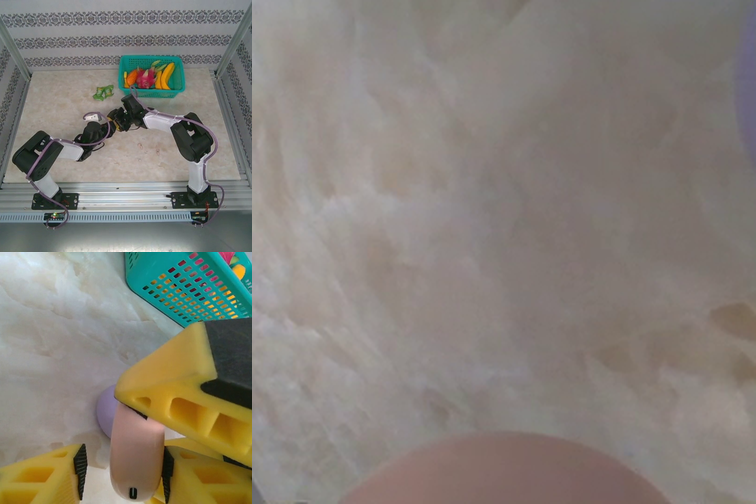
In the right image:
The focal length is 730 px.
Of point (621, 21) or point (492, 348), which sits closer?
point (621, 21)

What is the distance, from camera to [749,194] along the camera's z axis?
115 millimetres

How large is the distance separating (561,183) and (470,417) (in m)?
0.10

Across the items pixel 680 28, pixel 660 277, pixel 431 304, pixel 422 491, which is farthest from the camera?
pixel 431 304

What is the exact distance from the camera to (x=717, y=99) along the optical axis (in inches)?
4.40

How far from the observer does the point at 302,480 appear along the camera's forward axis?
42.5 cm

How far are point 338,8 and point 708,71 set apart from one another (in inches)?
3.98

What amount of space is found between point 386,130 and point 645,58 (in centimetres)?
8.5

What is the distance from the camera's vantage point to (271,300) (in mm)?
316

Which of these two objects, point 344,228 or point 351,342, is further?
point 351,342

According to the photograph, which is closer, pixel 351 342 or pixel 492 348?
pixel 492 348

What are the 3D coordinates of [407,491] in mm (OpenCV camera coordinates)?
(-11, 28, 84)

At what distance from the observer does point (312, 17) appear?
0.19 metres

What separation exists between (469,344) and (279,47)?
9.9 centimetres

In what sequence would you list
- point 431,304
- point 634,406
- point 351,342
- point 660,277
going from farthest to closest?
1. point 351,342
2. point 431,304
3. point 634,406
4. point 660,277

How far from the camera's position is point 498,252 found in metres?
0.17

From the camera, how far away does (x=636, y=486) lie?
0.09 meters

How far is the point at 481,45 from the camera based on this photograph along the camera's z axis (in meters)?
0.14

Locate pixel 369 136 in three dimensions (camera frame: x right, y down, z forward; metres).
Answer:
(-0.035, -0.030, 0.192)

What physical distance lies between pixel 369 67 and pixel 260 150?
0.09 m

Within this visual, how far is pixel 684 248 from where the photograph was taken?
5.10 inches

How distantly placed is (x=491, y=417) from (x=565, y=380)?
0.146 feet

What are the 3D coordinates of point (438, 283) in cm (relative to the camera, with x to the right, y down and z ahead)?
(-1.8, 0.9, 20.1)
